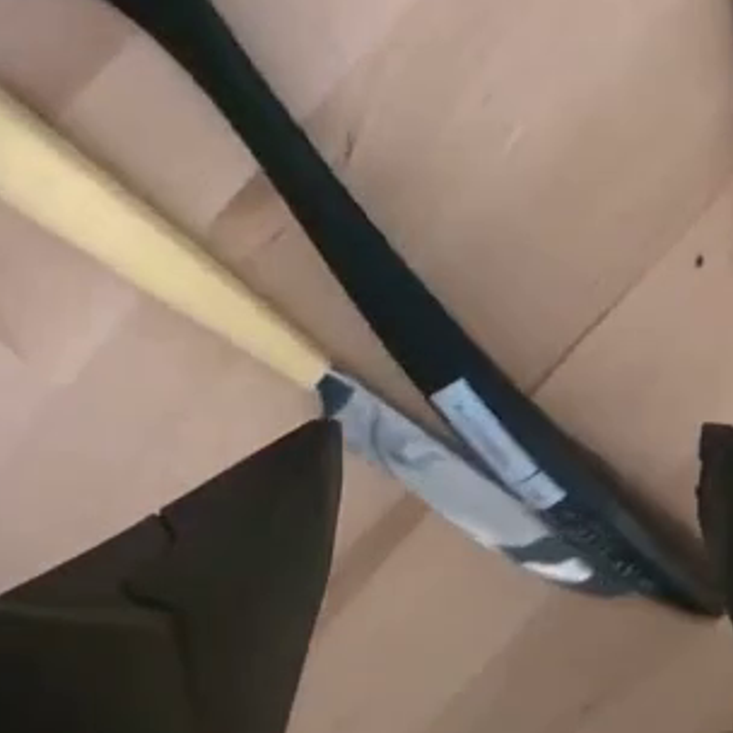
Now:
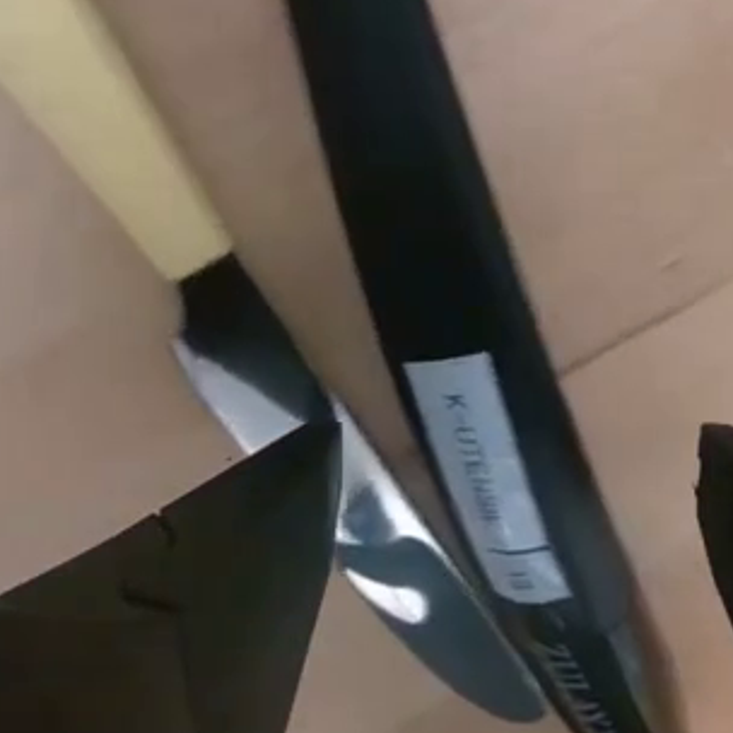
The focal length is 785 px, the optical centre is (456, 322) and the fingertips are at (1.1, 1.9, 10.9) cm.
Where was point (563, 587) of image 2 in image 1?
[559, 491]
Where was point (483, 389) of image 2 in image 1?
[469, 397]
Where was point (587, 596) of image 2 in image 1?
[575, 492]
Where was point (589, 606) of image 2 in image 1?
[580, 498]
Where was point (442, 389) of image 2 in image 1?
[451, 403]
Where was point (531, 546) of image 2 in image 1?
[531, 472]
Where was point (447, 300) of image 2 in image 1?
[437, 356]
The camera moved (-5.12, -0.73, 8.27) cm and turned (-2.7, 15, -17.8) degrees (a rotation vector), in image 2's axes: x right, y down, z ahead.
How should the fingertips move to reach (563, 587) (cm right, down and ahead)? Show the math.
In image 1: (559, 491)
Lens distortion: small
Corrected for the turn = (559, 491) rotated by (2.7, -15, 17.8) degrees = (304, 446)
Disparity in x = 304 − 563 = -259 px
Pixels from centre = 304 − 456 = -152 px
Depth = (focal length × move right − pixels from centre × move ahead) / disparity = (785 × (-5.12) − (-152) × 8.27) / (-259) = (-4019.2 − (-1257.04)) / (-259) = -2762.16 / (-259) = 10.7 cm
Right of the camera = (x − centre x) × depth / focal length = (563 − 456) × 10.7 / 785 = 1.5 cm
Down from the camera = (y − centre y) × depth / focal length = (587 − 322) × 10.7 / 785 = 3.6 cm
From the fingertips = (right, down, depth) − fingertips = (1.5, 3.6, 10.7) − (1.1, 1.9, 10.9) = (0.4, 1.7, -0.2) cm
If I closed now, would that point be between the fingertips? maybe
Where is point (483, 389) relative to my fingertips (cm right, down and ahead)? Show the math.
In image 1: (469, 397)
Lens distortion: small
Corrected for the turn = (469, 397) rotated by (2.7, -15, 17.8) degrees = (244, 330)
Disparity in x = 244 − 483 = -239 px
Pixels from centre = 244 − 456 = -212 px
Depth = (focal length × move right − pixels from centre × move ahead) / disparity = (785 × (-5.12) − (-212) × 8.27) / (-239) = (-4019.2 − (-1753.24)) / (-239) = -2265.96 / (-239) = 9.5 cm
Right of the camera = (x − centre x) × depth / focal length = (483 − 456) × 9.5 / 785 = 0.3 cm
Down from the camera = (y − centre y) × depth / focal length = (389 − 322) × 9.5 / 785 = 0.8 cm
From the fingertips = (right, down, depth) − fingertips = (0.3, 0.8, 9.5) − (1.1, 1.9, 10.9) = (-0.8, -1.1, -1.4) cm
If I closed now, would that point be between the fingertips? maybe
